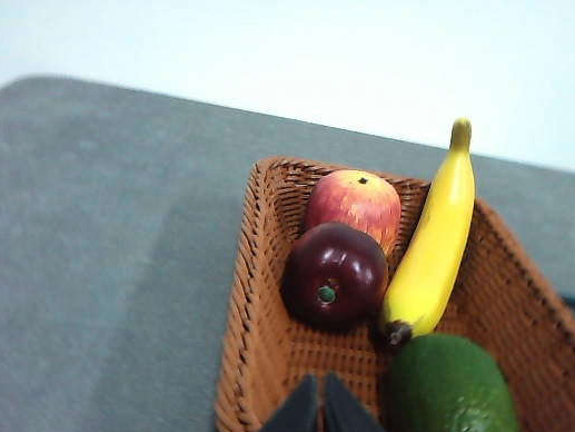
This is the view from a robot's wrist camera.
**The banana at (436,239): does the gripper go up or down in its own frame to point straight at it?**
Down.

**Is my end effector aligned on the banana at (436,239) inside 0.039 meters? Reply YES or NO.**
NO.

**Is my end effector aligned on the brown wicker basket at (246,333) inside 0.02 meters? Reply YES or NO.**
NO.

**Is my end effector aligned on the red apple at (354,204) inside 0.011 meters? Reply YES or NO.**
NO.

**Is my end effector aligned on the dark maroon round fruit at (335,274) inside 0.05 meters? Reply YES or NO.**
YES.

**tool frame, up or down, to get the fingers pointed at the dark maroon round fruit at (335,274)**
Down.

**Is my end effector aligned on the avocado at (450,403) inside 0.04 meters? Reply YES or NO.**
NO.

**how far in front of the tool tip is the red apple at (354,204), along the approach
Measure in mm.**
229 millimeters.

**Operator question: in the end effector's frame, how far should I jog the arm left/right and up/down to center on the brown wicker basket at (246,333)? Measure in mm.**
Left 34 millimeters / down 35 millimeters.

